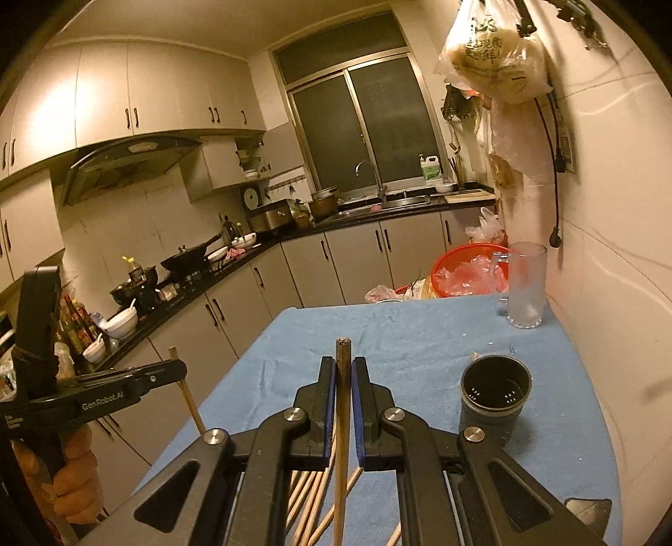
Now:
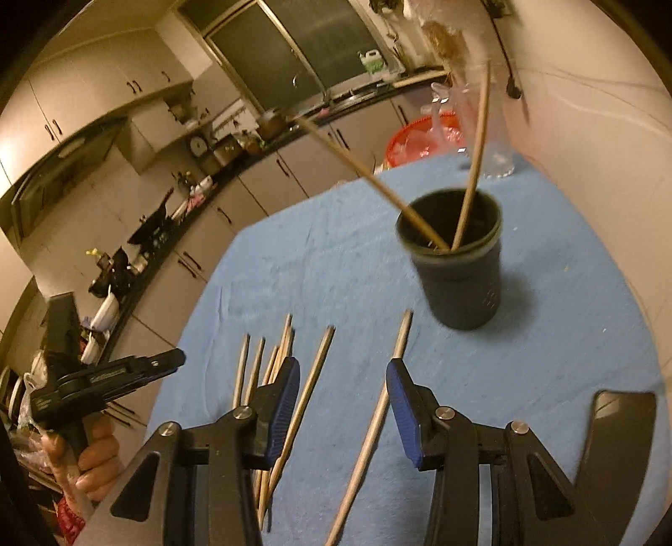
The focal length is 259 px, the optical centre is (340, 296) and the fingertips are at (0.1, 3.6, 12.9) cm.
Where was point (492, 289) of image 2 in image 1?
[511, 429]
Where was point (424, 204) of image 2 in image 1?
[479, 364]
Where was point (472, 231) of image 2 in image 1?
[508, 396]
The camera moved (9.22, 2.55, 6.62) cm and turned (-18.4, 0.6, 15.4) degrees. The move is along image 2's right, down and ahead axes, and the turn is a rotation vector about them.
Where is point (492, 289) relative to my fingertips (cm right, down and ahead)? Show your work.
Match in image 1: (511, 429)
Lens distortion: too large to triangulate
Depth ~ 17.7 cm
Right of the camera ~ 11.9 cm
Down from the camera ~ -0.6 cm
From the fingertips = (right, down, depth) - fingertips = (11.9, -0.6, 17.7) - (0.1, 3.6, 12.9) = (11.8, -4.2, 4.8) cm
Between the fingers? no
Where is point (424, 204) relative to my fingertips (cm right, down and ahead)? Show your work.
Match in image 1: (479, 364)
Lens distortion: too large to triangulate
Depth ~ 19.7 cm
Right of the camera ~ 7.0 cm
Down from the camera ~ -7.6 cm
From the fingertips = (right, down, depth) - fingertips = (7.0, -7.6, 19.7) - (0.1, 3.6, 12.9) = (6.9, -11.2, 6.8) cm
Between the fingers? no
